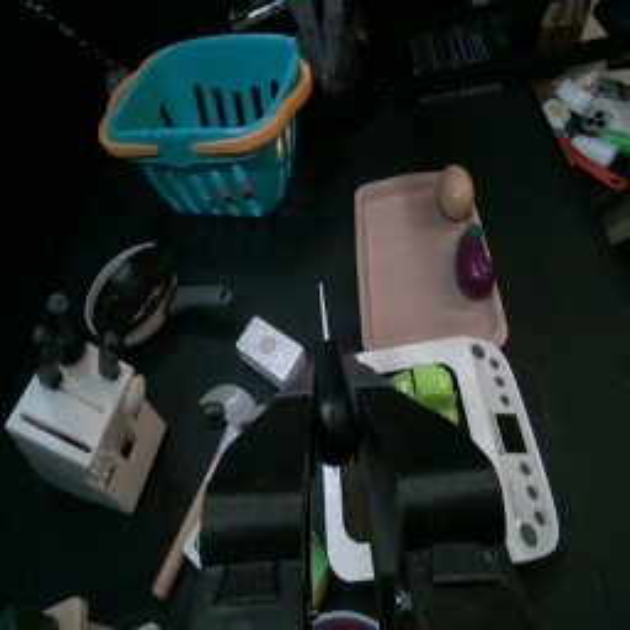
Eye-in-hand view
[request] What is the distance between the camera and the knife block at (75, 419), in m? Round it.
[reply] 0.29 m.
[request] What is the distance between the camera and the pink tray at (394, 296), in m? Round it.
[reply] 0.44 m.
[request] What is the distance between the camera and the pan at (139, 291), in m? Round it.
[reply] 0.45 m.
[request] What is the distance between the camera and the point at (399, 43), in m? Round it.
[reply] 0.73 m.
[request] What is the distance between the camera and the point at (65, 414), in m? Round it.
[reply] 0.29 m.
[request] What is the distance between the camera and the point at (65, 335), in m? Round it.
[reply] 0.29 m.
